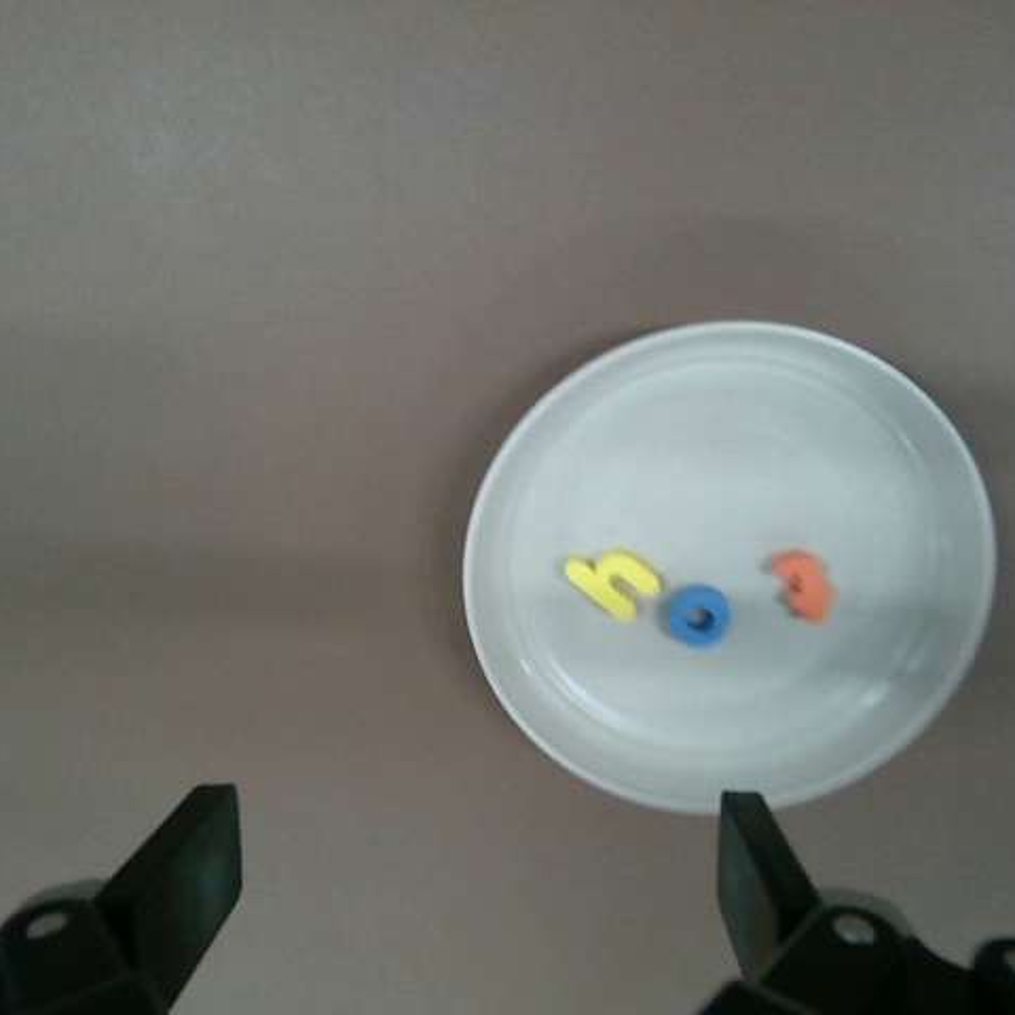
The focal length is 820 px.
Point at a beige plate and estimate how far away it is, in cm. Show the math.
Position in the image: (730, 381)
Opposite edges: (465, 589), (993, 544)
Apparent span = sqrt((993 - 465)**2 + (589 - 544)**2) = 530 px
True span ~ 19.8 cm
Distance from the camera = focal length * true span / apparent span = 820 * 19.8 / 530 = 30.6 cm
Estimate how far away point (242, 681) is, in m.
0.363
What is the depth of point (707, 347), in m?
0.294
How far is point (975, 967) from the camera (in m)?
0.098
